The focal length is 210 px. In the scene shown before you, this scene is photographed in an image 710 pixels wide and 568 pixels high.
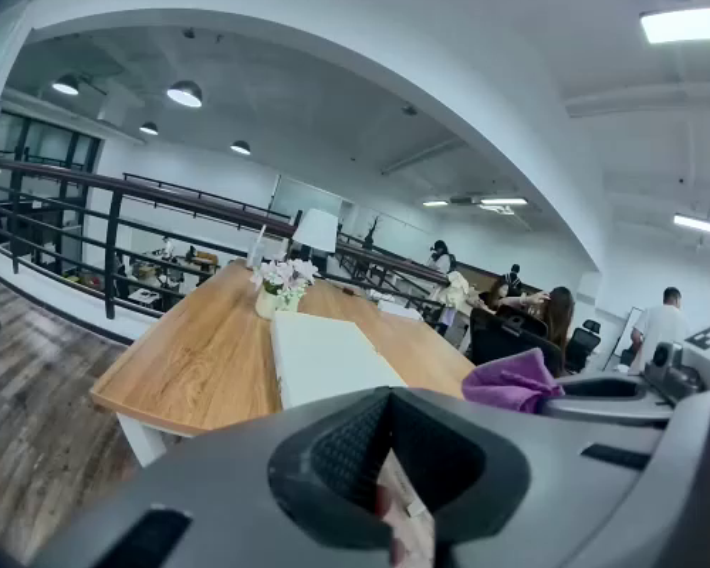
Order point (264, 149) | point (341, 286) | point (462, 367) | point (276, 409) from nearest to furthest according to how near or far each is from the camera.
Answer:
1. point (276, 409)
2. point (462, 367)
3. point (341, 286)
4. point (264, 149)

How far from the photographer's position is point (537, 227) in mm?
3727

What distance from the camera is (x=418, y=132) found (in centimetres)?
329.0

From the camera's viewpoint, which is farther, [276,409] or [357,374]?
[357,374]

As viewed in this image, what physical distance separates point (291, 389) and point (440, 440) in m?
0.31

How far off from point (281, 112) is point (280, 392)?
5331mm

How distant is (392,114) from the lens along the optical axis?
3.00 metres

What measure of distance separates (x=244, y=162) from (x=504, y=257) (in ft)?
22.66

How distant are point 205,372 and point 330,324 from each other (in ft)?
1.09

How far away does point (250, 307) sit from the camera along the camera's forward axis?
2.214 ft

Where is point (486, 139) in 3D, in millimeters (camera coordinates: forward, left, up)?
(1310, -1013, 1167)

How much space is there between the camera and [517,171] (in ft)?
4.88

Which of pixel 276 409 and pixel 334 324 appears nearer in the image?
pixel 276 409

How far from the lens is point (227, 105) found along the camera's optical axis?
11.712ft

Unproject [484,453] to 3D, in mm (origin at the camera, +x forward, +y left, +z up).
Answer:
(45, -35, -49)

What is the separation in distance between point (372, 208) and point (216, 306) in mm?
5231

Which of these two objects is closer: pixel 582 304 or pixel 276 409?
pixel 276 409

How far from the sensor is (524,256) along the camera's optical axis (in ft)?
12.96

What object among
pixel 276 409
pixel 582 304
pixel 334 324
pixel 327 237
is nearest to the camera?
pixel 276 409

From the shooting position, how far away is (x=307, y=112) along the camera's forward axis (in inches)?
142.86

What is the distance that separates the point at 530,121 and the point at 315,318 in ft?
8.15

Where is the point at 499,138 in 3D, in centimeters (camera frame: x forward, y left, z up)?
(132.1, -116.0, 122.9)

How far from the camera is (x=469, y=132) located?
132.9 centimetres
